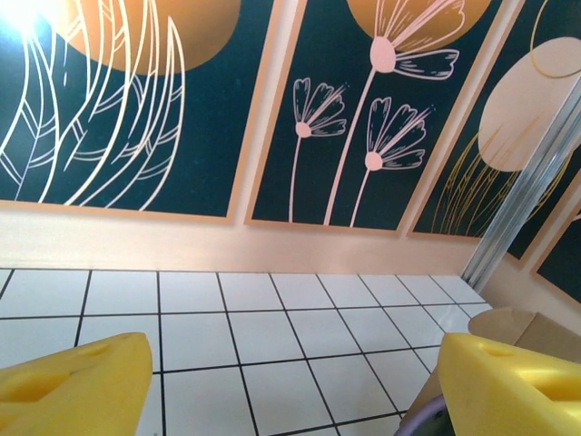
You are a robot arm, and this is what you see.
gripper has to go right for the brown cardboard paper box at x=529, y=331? Yes.
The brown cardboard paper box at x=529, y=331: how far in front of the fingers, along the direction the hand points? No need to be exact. Roughly 0.16m.
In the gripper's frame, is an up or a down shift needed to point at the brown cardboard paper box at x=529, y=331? Down.
